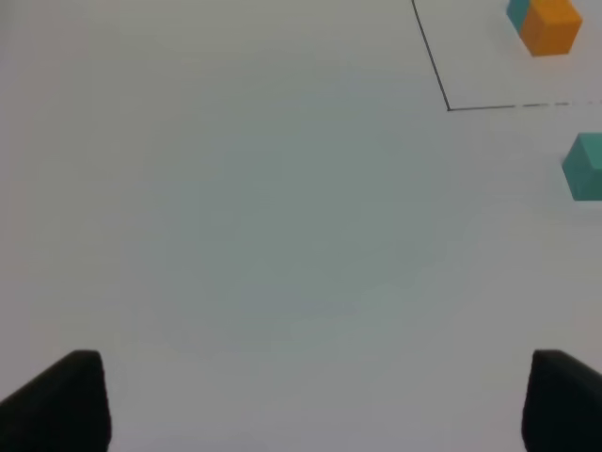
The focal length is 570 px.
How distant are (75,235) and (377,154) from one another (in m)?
0.26

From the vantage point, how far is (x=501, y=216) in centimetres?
46.6

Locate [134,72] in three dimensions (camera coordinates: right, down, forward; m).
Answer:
(-0.173, -0.158, 0.603)

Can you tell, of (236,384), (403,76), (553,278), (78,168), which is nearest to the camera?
(236,384)

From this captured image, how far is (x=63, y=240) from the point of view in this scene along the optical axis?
45.1 cm

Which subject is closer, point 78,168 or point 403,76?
point 78,168

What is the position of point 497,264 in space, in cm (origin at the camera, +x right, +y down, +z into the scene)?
(14.8, 3.1, 43.3)

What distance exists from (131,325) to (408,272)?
203mm

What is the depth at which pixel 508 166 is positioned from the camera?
50.5 cm

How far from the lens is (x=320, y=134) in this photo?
1.760 ft

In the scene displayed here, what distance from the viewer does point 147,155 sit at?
0.52 metres

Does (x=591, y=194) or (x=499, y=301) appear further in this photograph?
(x=591, y=194)

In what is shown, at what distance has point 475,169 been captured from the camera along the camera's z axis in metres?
0.50

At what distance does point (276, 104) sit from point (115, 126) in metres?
0.15

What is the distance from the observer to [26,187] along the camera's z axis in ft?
1.61

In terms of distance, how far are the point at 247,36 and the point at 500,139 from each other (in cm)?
30.3

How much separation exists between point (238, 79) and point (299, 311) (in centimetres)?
29.0

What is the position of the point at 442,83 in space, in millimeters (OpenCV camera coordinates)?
(146, -143, 589)

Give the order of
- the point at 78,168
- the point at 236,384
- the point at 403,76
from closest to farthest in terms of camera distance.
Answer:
1. the point at 236,384
2. the point at 78,168
3. the point at 403,76

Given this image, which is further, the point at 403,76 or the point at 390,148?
the point at 403,76

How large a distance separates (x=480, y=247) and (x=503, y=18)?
0.35 meters

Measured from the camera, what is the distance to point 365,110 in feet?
1.84

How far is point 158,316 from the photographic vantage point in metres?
0.40
